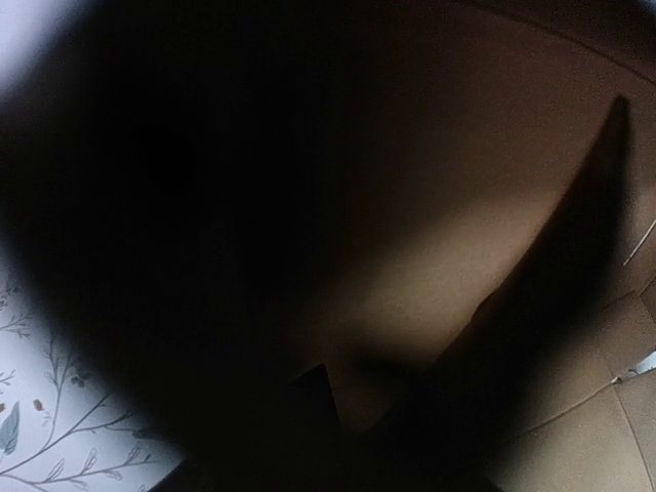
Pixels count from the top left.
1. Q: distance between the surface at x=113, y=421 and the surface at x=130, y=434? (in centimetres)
My estimate is 1.2 cm.
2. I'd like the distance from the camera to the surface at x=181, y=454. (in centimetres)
Around 14.3 cm.
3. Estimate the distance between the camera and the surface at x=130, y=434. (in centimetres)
Its depth is about 14.3 cm.
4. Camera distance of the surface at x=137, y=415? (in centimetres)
I'd say 15.0 cm.
